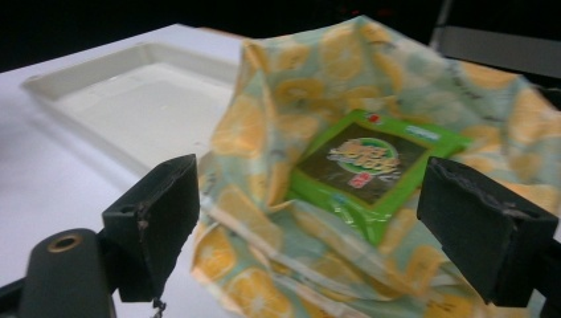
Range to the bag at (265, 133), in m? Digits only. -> 0.183
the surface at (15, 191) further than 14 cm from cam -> yes
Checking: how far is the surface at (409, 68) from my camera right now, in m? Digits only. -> 0.244
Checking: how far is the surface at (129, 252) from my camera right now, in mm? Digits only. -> 65
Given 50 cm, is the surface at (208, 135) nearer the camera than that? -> yes
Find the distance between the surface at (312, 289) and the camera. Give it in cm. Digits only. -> 16.1
